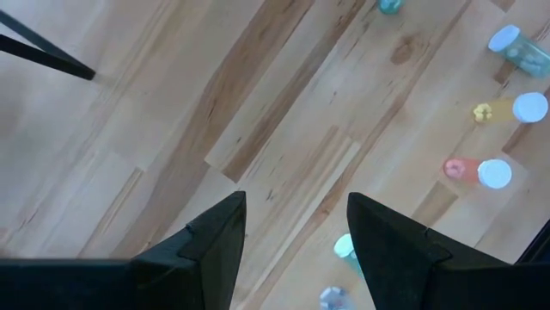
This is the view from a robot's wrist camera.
1. Seen from the camera, would moving rightward make the gripper's sideways miss of the yellow bottle at (526,108) worse?
a) no b) yes
a
2. Want the yellow bottle at (526,108) closer to the image centre? Push it from which side, right or left?
a) right b) left
a
3. If the photo is revealed on screen with a downward wipe, which of the yellow bottle at (526,108) or the pink medicine bottle at (487,172) shows up first?
a) the pink medicine bottle b) the yellow bottle
b
